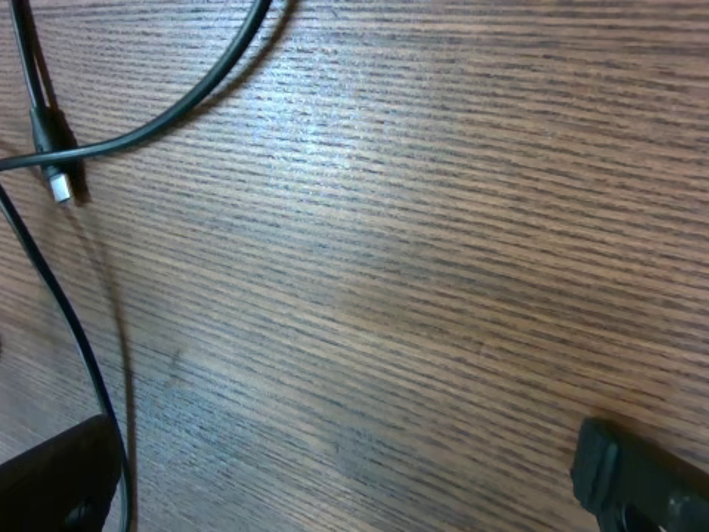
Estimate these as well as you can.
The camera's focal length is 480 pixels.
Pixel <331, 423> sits 12 centimeters from the camera.
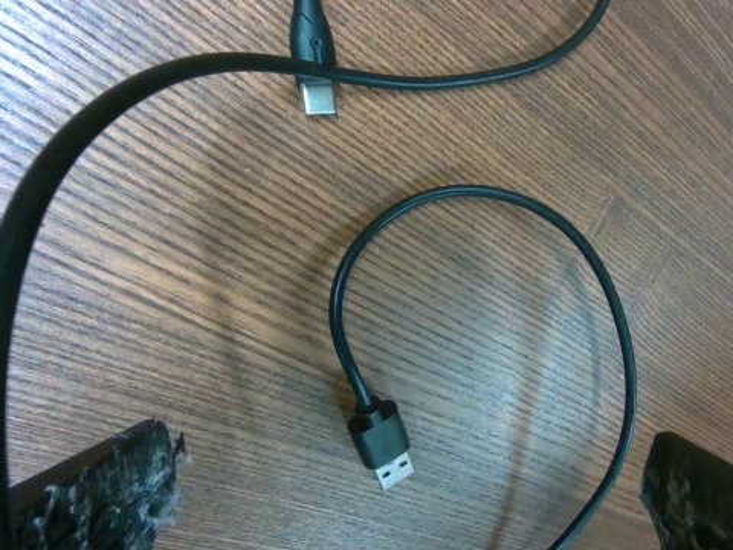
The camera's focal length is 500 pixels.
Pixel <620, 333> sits 17 centimeters from the camera.
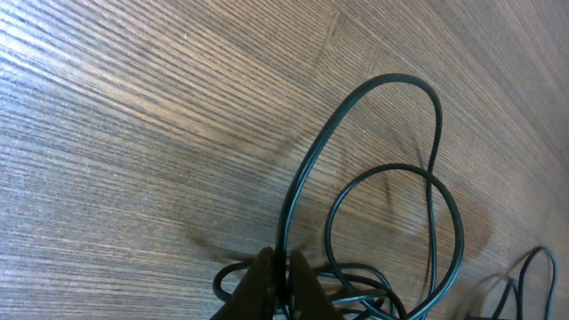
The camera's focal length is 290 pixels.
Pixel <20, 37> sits 10 centimeters from the camera.
